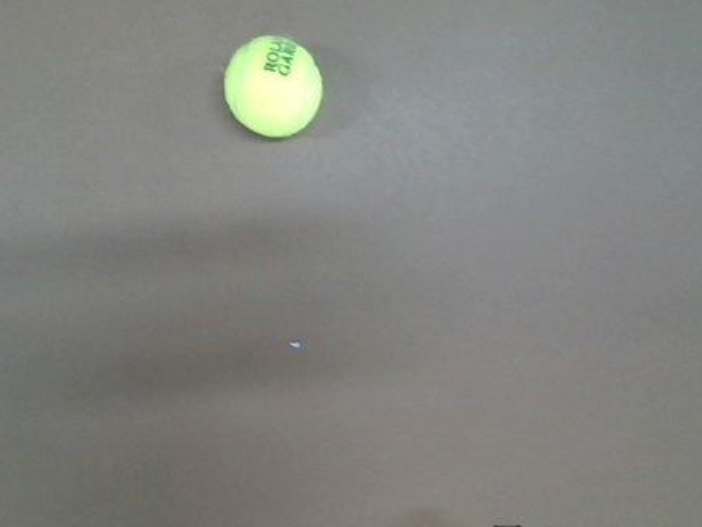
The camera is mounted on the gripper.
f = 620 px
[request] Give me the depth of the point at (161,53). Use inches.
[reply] The depth is 18.6 in.
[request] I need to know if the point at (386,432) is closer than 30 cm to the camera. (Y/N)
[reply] N.
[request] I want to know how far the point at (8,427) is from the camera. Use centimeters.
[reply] It's about 50.2 cm away.
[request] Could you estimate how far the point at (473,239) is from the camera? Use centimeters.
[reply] Maybe 50.2 cm.
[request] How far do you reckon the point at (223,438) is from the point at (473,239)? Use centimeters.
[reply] Somewhere around 26.7 cm.
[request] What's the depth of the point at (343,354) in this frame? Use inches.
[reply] Roughly 20.0 in.
